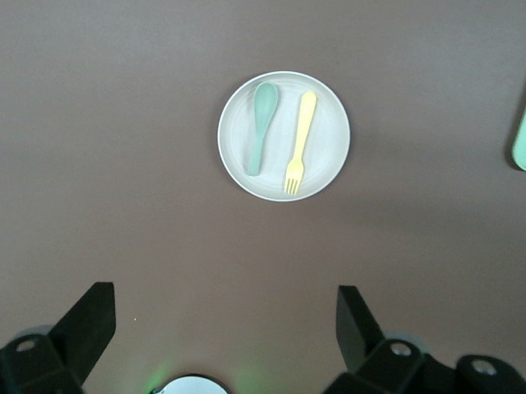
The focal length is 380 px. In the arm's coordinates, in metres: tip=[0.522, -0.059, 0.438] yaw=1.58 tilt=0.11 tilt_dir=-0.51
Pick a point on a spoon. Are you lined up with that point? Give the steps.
Spoon: pixel (264, 99)
Spot straight below the gripper: (258, 154)
Offset right in the image ≈ 0.011 m
Offset up in the image ≈ 0.084 m
Image right, in the arm's axes = (cos(yaw), sin(yaw)) = (cos(1.58), sin(1.58)) = (-0.009, 1.000)
Image up, in the arm's axes = (-sin(yaw), cos(yaw)) = (-1.000, -0.009)
Move = offset right × image right + offset up × image up = 0.011 × (-0.009, 1.000) + 0.084 × (-1.000, -0.009) = (-0.084, 0.010) m
Goal = tip + move = (0.522, -0.059) + (-0.084, 0.010) = (0.438, -0.049) m
Distance to move = √((-0.084)² + 0.010²) = 0.085 m
Lined up (within 0.02 m)? 0.085 ≥ 0.02, so no
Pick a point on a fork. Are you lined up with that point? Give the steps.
Fork: pixel (296, 167)
Spot straight below the gripper: (258, 154)
Offset right in the image ≈ 0.059 m
Offset up in the image ≈ -0.023 m
Image right, in the arm's axes = (cos(yaw), sin(yaw)) = (cos(1.58), sin(1.58)) = (-0.009, 1.000)
Image up, in the arm's axes = (-sin(yaw), cos(yaw)) = (-1.000, -0.009)
Move = offset right × image right + offset up × image up = 0.059 × (-0.009, 1.000) + (-0.023) × (-1.000, -0.009) = (0.022, 0.059) m
Goal = tip + move = (0.522, -0.059) + (0.022, 0.059) = (0.544, 0.000) m
Distance to move = √(0.022² + 0.059²) = 0.063 m
Lined up (within 0.02 m)? 0.063 ≥ 0.02, so no
